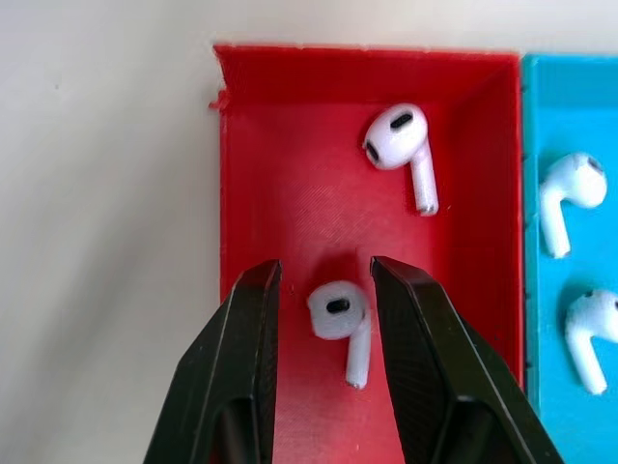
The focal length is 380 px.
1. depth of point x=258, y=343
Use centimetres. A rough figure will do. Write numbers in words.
six centimetres
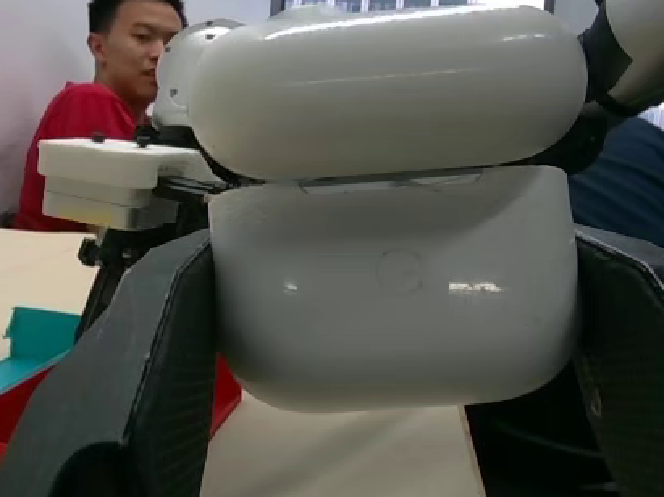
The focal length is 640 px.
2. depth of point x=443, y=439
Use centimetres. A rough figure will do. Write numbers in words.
thirty-four centimetres
